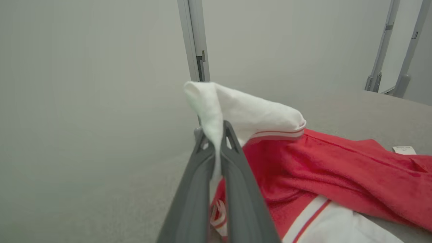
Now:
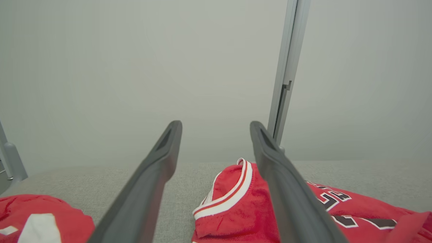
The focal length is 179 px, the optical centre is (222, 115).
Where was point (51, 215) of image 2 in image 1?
out of view
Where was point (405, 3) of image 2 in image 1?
out of view
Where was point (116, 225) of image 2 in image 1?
on the gripper
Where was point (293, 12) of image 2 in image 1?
out of view
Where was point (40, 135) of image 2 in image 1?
out of view
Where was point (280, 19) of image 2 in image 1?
out of view
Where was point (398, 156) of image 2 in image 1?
[323, 96]
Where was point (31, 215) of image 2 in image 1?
out of view
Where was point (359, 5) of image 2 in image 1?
out of view
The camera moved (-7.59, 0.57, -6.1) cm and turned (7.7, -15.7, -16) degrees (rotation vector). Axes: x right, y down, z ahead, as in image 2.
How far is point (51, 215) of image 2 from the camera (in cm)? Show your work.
In image 1: out of view, so can't triangulate
Depth by eye ≈ 20.9 cm
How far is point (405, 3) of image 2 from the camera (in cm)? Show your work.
In image 1: out of view, so can't triangulate
Depth by eye ≈ 54.5 cm
